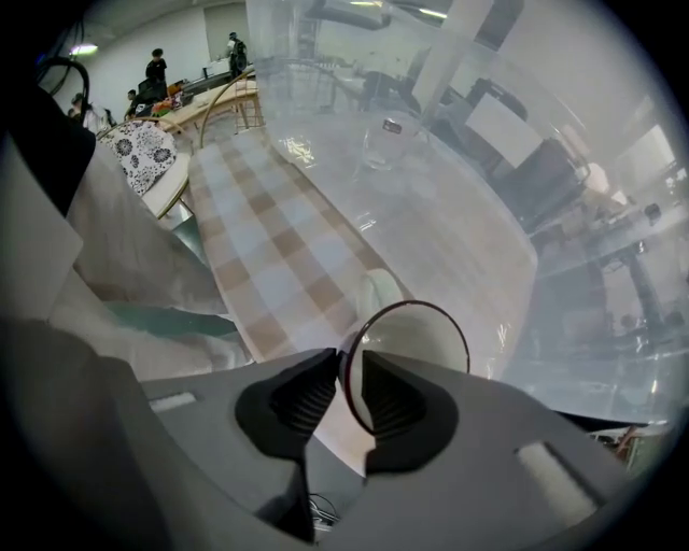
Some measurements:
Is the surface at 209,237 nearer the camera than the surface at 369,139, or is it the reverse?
The surface at 209,237.
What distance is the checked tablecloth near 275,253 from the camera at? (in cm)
17.3 centimeters.
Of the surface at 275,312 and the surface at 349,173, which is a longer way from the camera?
The surface at 349,173.
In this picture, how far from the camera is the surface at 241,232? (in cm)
17.4 centimeters.
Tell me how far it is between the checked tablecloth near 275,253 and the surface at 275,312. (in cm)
6.6 centimeters.
